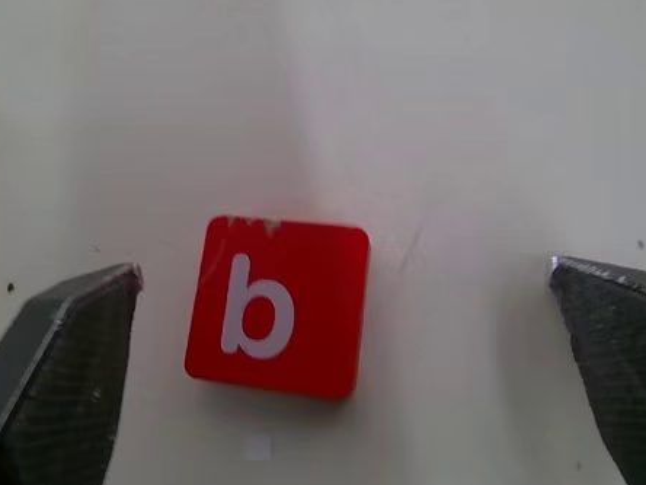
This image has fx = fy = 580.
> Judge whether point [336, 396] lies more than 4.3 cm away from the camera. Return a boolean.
true
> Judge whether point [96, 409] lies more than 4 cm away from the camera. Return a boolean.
true
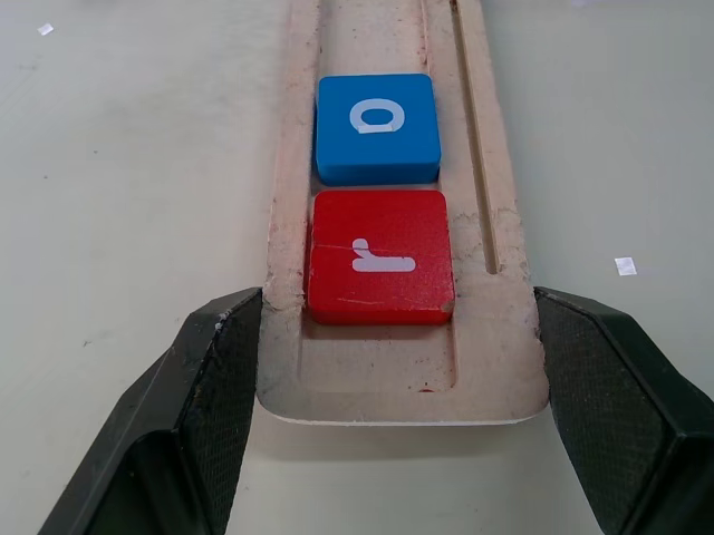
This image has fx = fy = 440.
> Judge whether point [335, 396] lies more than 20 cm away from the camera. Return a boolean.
false
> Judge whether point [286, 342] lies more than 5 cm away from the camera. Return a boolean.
true
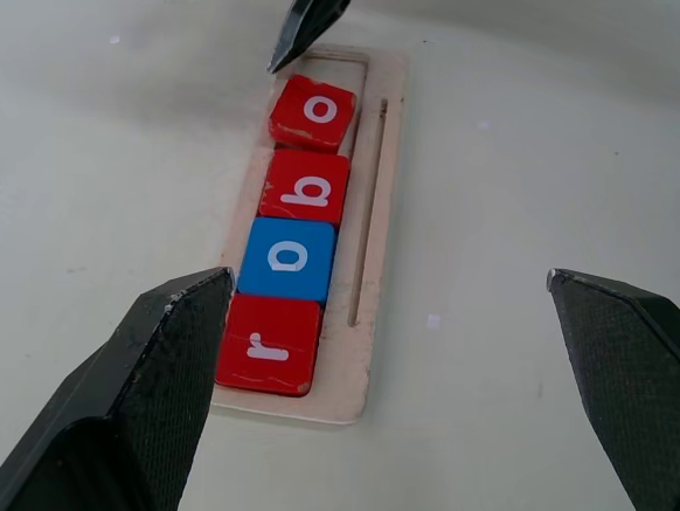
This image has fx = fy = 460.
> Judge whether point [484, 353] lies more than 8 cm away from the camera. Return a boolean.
true
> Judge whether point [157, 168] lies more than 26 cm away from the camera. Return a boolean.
false
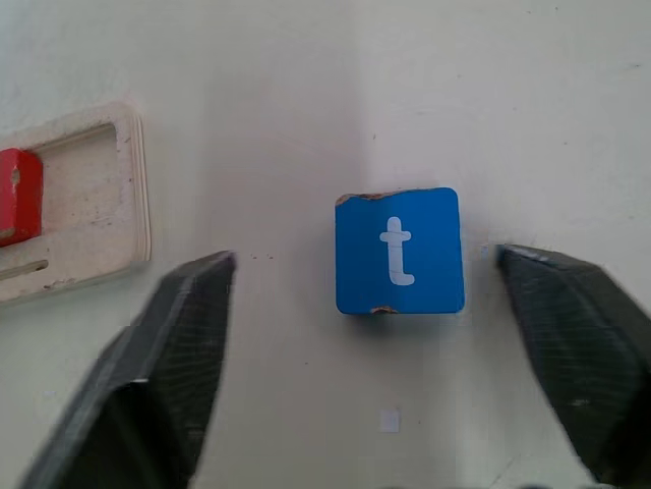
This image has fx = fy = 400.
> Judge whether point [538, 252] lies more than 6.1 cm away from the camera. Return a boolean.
true
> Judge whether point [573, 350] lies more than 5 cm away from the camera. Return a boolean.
true
